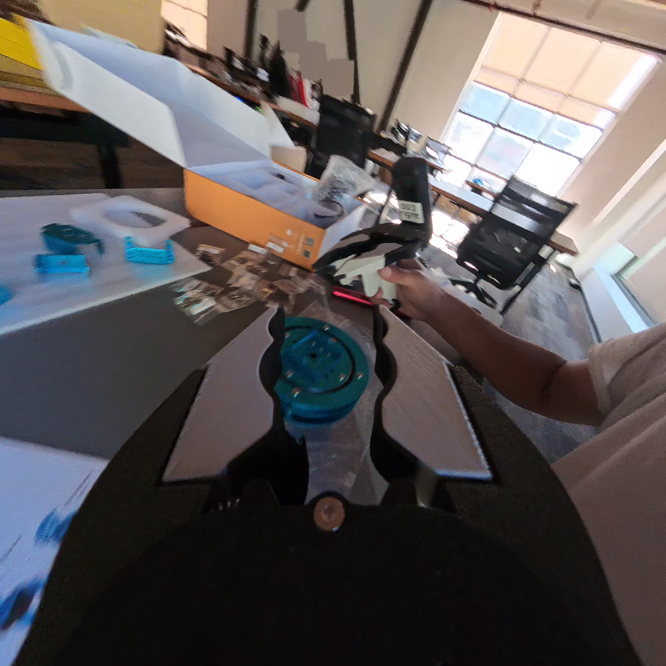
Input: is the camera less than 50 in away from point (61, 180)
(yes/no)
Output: no
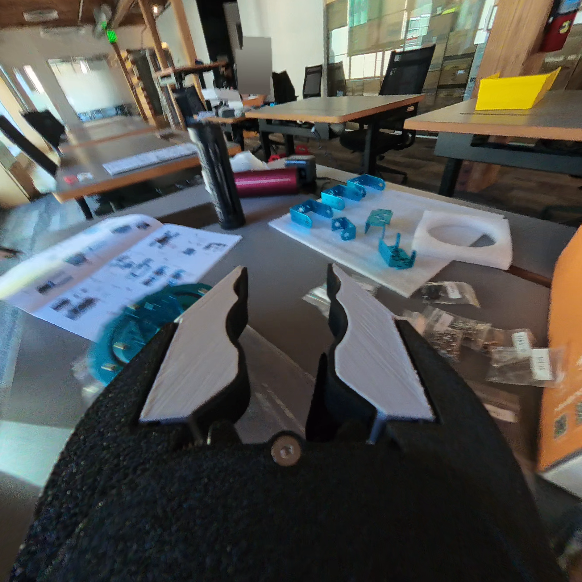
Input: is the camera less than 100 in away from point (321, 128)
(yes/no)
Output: yes
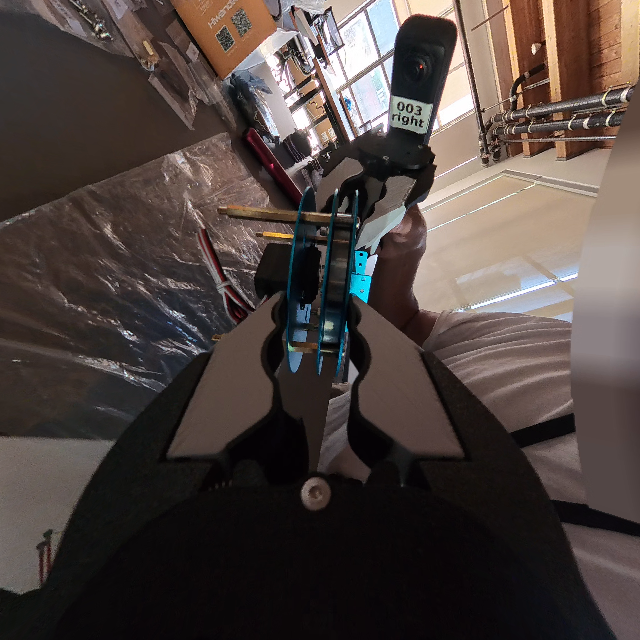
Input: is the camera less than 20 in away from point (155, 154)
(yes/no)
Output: yes
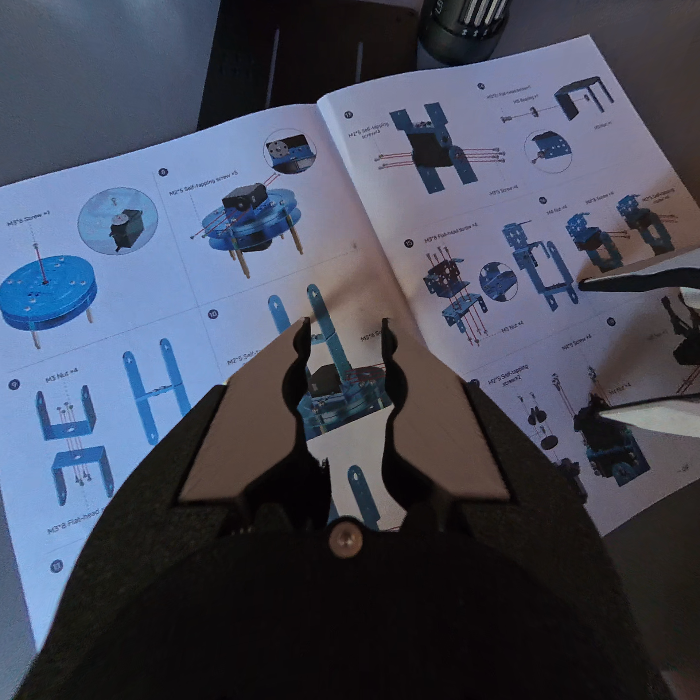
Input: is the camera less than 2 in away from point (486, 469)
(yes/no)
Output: no
